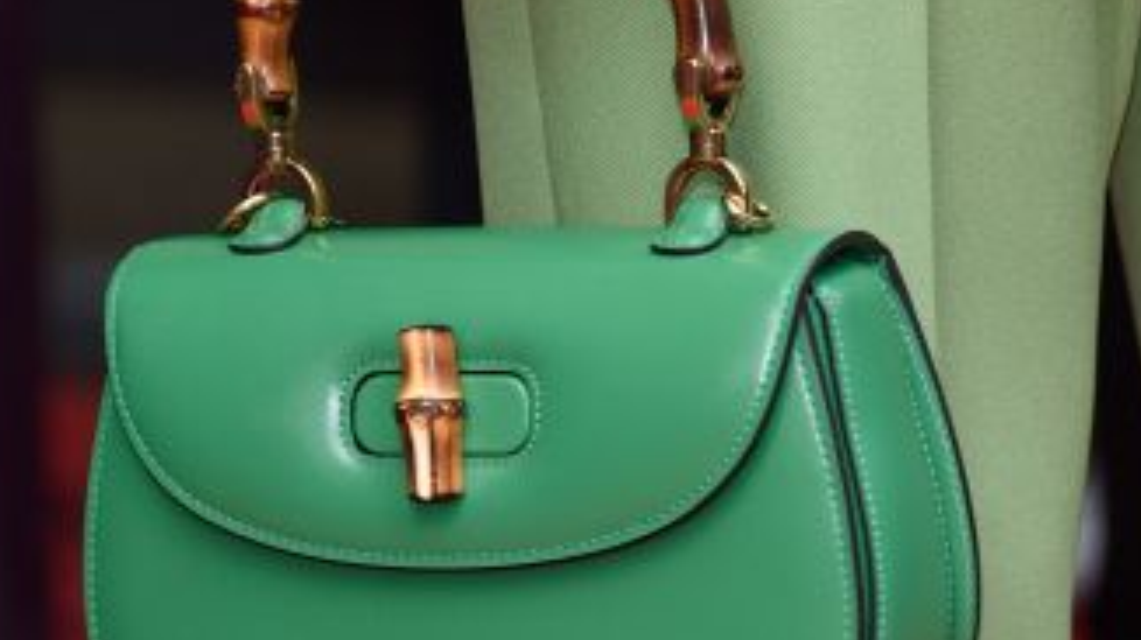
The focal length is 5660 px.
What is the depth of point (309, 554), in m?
1.534
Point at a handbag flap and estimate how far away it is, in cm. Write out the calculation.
Location: (533, 358)
Endpoints: (113, 393), (785, 358)
Apparent size = √((785 - 113)² + (393 - 358)²) = 673 px
Physical size ≈ 18.1 cm
Distance = focal length × physical size / apparent size = 5660 × 18.1 / 673 = 152.2 cm
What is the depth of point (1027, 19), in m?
1.588
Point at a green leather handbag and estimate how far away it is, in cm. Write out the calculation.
Location: (516, 473)
Endpoints: (103, 410), (971, 543)
Apparent size = √((971 - 103)² + (543 - 410)²) = 878 px
Physical size ≈ 23.6 cm
Distance = focal length × physical size / apparent size = 5660 × 23.6 / 878 = 152.1 cm
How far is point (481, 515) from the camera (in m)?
1.513
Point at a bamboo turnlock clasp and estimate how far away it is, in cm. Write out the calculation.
Location: (432, 414)
Endpoints: (428, 326), (439, 501)
Apparent size = √((439 - 428)² + (501 - 326)²) = 175 px
Physical size ≈ 4.7 cm
Distance = focal length × physical size / apparent size = 5660 × 4.7 / 175 = 152.0 cm
